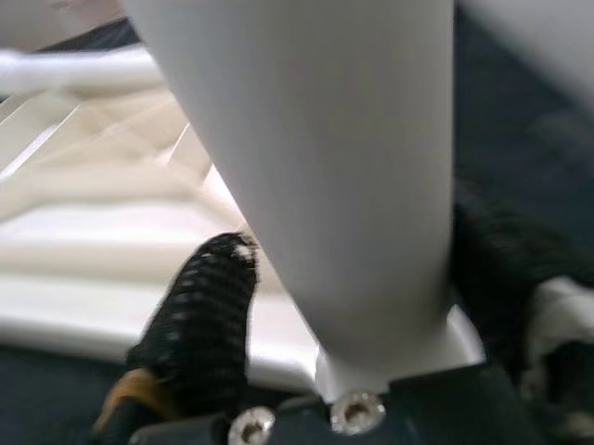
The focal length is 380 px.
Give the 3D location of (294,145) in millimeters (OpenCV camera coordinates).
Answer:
(0, -11, 56)

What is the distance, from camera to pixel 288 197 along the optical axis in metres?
0.06

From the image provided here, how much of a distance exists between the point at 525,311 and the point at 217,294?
0.06m

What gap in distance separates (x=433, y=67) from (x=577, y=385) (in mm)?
57

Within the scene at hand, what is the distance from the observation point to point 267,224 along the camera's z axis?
0.06 metres

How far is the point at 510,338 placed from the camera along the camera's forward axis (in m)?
0.07

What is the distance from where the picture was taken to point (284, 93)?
0.05m

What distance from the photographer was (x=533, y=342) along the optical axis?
0.215 ft

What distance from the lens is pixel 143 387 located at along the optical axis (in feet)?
0.21

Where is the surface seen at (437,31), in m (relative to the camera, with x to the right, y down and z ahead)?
(0.020, -0.026, 0.053)

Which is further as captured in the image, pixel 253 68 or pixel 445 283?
pixel 445 283

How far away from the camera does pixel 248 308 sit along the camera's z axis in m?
0.08

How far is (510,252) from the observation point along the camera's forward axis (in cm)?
6.4

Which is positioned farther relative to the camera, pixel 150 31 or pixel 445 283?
pixel 445 283

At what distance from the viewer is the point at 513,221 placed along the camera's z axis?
0.07 m

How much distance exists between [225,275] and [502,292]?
54 millimetres

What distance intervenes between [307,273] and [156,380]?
0.03 metres

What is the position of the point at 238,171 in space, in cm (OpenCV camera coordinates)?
(-1.0, -0.8, 6.2)

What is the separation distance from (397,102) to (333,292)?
0.117 feet

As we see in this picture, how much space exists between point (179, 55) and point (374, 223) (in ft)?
0.12
